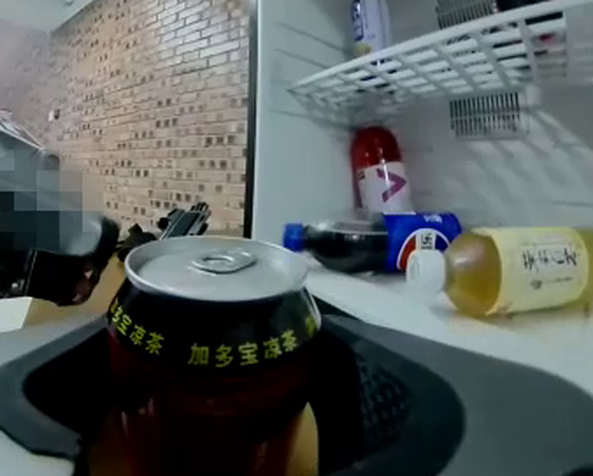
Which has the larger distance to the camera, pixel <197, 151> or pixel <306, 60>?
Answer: Pixel <197, 151>.
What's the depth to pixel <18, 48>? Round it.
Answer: Approximately 177 cm.
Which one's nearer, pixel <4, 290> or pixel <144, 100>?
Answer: Pixel <4, 290>.
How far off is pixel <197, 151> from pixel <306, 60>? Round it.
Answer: Approximately 109 cm.
